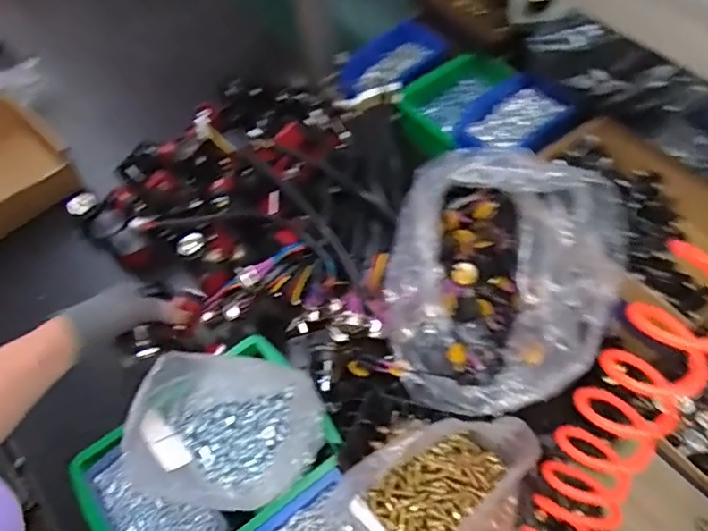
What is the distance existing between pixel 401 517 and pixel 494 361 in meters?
0.199

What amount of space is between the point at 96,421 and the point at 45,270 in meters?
0.299

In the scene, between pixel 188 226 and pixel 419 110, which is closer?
pixel 188 226

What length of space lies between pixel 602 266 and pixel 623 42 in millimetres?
400

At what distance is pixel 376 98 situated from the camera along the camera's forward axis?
0.852 meters

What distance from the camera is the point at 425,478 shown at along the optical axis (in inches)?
23.55

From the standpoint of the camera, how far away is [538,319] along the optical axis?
59.9 centimetres

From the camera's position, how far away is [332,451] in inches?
23.63

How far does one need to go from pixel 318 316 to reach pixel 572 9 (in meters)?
0.606

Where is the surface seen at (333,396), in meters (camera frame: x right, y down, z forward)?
(-0.023, 0.147, 0.639)

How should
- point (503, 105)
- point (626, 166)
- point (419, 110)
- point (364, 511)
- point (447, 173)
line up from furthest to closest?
point (419, 110), point (503, 105), point (626, 166), point (447, 173), point (364, 511)

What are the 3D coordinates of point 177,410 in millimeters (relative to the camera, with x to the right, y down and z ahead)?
(-188, 155, 608)

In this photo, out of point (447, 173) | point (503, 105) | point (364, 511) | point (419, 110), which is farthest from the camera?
point (419, 110)

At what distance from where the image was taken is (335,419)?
0.619 m

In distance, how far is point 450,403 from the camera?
0.605 m

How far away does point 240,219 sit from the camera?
74.5 cm

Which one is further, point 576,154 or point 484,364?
point 576,154

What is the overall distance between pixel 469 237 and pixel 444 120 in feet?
1.102

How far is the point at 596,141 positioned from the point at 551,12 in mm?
267

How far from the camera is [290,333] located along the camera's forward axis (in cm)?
71.4

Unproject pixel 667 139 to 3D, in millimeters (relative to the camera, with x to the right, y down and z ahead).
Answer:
(418, -167, 761)

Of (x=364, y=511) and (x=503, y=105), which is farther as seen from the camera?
(x=503, y=105)

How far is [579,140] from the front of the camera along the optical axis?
0.734 m
